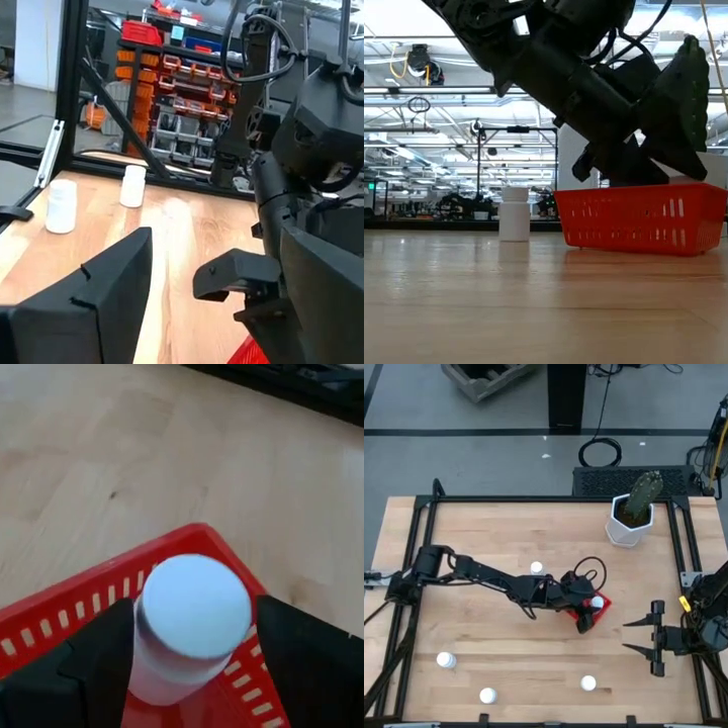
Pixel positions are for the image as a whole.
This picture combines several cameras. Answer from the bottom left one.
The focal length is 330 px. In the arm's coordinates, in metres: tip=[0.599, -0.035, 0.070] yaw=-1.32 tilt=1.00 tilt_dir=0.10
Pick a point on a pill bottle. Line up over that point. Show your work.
Pill bottle: at (192, 629)
Spot straight below the gripper: (192, 606)
Error right in the image ~ -0.003 m
Error up in the image ~ -0.012 m
Image right, in the arm's axes = (cos(yaw), sin(yaw)) = (cos(-1.32), sin(-1.32)) = (0.248, -0.969)
Image up, in the arm's axes = (-sin(yaw), cos(yaw)) = (0.969, 0.248)
Move = error right * image right + error up * image up = -0.003 * (0.248, -0.969) + (-0.012) * (0.969, 0.248) = (-0.012, 0.000) m
Goal = tip + move = (0.599, -0.035) + (-0.012, 0.000) = (0.587, -0.035) m
Distance to move = sqrt((-0.012)**2 + 0.000**2) = 0.012 m
Already lined up (within 0.02 m)? 0.012 < 0.02, so yes
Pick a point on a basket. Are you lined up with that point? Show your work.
Basket: at (79, 607)
Spot straight below the gripper: (192, 606)
Error right in the image ~ -0.037 m
Error up in the image ~ 0.007 m
Image right, in the arm's axes = (cos(yaw), sin(yaw)) = (cos(-1.32), sin(-1.32)) = (0.248, -0.969)
Image up, in the arm's axes = (-sin(yaw), cos(yaw)) = (0.969, 0.248)
Move = error right * image right + error up * image up = -0.037 * (0.248, -0.969) + 0.007 * (0.969, 0.248) = (-0.002, 0.038) m
Goal = tip + move = (0.599, -0.035) + (-0.002, 0.038) = (0.597, 0.003) m
Distance to move = sqrt((-0.002)**2 + 0.038**2) = 0.038 m
Lined up (within 0.02 m)? 0.038 >= 0.02, so no
